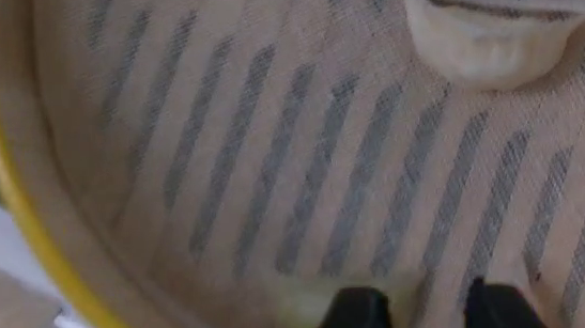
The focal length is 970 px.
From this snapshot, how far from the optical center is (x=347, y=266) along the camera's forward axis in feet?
0.95

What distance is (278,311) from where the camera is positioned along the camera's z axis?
28.4 cm

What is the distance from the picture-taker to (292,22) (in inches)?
11.82

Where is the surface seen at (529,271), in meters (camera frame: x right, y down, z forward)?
(0.069, 0.032, 0.279)

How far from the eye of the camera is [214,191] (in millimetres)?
300

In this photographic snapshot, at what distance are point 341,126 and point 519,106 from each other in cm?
5.4

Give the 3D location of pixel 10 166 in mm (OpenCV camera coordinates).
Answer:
(-74, 0, 267)

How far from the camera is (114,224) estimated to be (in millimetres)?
296

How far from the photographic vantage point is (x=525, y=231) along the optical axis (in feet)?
0.92

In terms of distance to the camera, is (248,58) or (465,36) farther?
(248,58)

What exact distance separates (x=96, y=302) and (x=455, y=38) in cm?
12.2

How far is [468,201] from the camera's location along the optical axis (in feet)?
0.94

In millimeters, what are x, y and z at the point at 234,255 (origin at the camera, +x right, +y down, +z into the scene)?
(-17, 27, 295)

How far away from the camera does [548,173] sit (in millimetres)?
282

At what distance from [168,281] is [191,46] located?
0.237ft

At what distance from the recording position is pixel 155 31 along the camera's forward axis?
307 millimetres

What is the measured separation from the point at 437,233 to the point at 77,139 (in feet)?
0.37

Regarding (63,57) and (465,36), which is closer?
(465,36)

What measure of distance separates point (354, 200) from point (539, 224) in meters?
0.06

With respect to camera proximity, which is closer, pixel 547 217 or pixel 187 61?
pixel 547 217

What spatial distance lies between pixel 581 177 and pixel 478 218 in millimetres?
33
